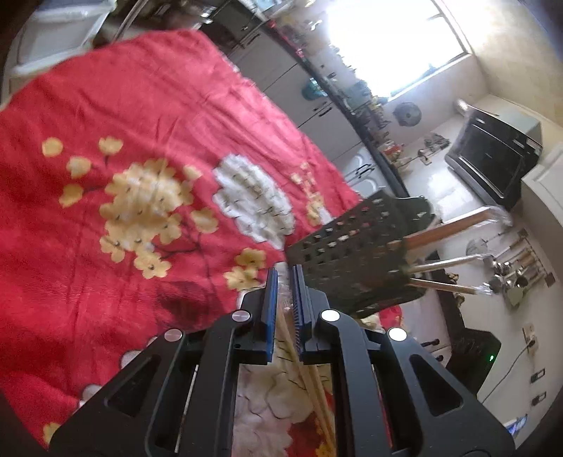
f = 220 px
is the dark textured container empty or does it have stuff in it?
it has stuff in it
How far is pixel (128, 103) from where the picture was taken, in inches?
5.5
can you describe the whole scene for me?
it's a tilted view of a kitchen, with a table covered in a red cloth with yellow and white flowers. a dark textured container with long-handled utensils sits on the table, and a black gripper reaches in from the bottom. behind it there are pale cabinets, a counter and a bright window.
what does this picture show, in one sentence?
a black gripper is near a dark container of utensils on a flowery red tablecloth in a kitchen.
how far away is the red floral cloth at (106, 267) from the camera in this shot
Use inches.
3.6
